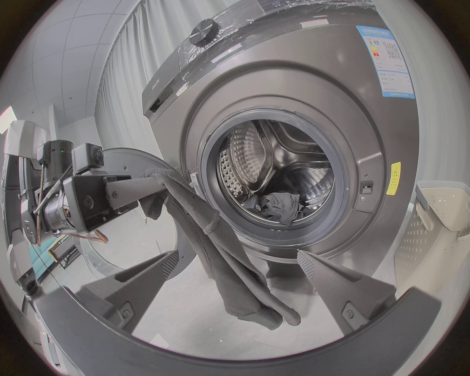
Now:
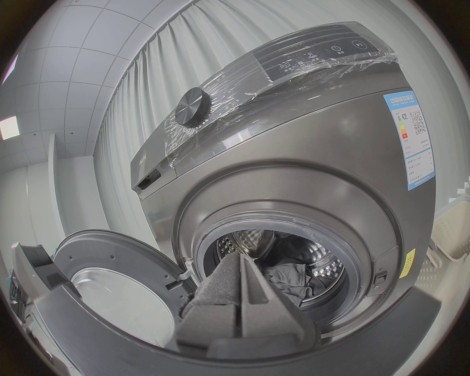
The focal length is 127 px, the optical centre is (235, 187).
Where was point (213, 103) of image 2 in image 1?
[221, 28]
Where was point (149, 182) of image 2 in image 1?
[160, 103]
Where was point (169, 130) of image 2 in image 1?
[182, 53]
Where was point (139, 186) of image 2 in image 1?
[150, 109]
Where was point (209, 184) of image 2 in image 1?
[216, 88]
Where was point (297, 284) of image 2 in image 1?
[290, 209]
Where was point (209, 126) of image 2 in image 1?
[218, 43]
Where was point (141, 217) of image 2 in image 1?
hidden
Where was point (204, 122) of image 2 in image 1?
[213, 41]
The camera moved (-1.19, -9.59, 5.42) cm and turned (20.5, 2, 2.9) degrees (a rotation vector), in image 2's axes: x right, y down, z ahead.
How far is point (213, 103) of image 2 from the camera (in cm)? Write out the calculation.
Same point in image 1: (221, 28)
Lens distortion: too large to triangulate
Estimated depth ~ 15.0 cm
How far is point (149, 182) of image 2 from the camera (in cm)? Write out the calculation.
Same point in image 1: (160, 103)
Lens distortion: too large to triangulate
Estimated depth ~ 26.7 cm
